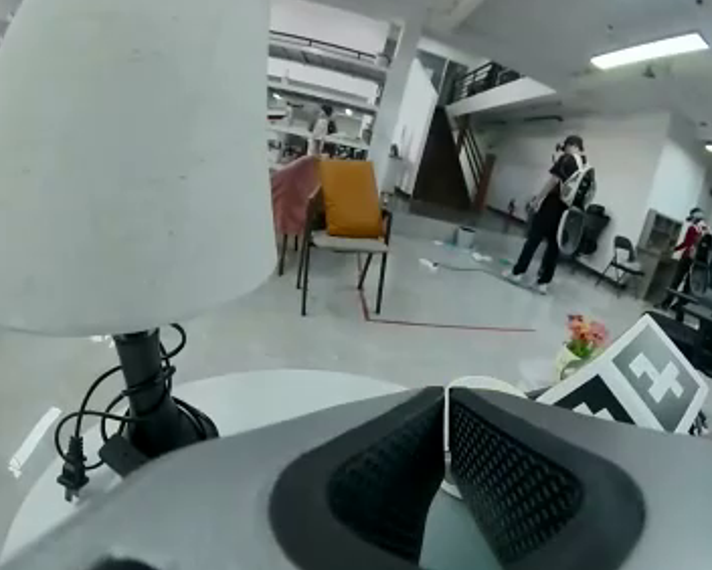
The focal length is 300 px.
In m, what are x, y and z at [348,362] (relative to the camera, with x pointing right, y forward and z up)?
(-0.039, 1.472, -0.367)

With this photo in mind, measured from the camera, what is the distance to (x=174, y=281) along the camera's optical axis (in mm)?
129

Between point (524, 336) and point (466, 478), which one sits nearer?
point (466, 478)

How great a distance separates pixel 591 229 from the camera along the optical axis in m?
3.558

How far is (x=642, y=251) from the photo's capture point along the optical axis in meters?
2.977

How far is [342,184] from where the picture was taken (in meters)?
1.754

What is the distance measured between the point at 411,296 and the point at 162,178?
218.3cm

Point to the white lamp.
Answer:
(108, 128)

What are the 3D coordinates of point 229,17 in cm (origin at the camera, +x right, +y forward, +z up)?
(-7.2, 12.1, 12.7)

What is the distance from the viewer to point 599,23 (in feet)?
5.354

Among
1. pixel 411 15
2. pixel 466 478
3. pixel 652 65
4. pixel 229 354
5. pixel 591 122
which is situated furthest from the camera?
pixel 591 122

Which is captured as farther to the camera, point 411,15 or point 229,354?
point 411,15

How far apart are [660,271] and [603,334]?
408.0cm

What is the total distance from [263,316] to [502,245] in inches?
130.65

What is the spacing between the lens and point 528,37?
244.7 cm

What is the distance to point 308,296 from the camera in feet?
6.592

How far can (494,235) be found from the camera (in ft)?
12.441

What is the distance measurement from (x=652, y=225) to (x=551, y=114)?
2.497 meters
